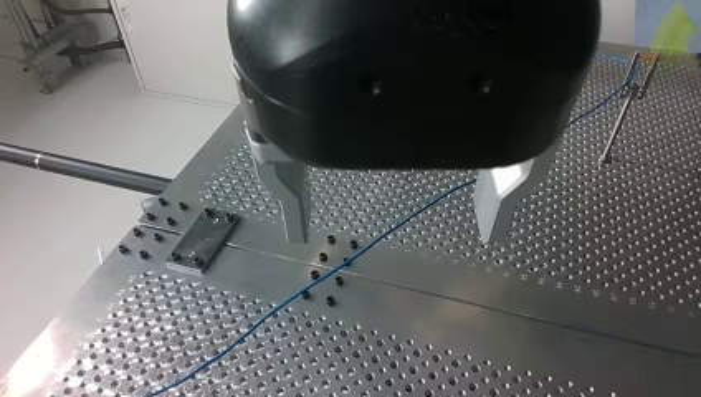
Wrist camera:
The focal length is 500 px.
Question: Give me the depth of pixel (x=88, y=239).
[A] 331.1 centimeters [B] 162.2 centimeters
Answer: B

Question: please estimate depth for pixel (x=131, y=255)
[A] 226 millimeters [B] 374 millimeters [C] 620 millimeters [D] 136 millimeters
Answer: C

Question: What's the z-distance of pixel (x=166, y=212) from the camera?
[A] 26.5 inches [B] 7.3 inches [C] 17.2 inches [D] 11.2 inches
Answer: A

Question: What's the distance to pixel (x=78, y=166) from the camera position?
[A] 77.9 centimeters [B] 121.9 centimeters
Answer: A

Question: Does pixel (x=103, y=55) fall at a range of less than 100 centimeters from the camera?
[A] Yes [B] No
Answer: B

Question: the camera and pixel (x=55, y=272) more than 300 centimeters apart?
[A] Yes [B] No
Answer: B

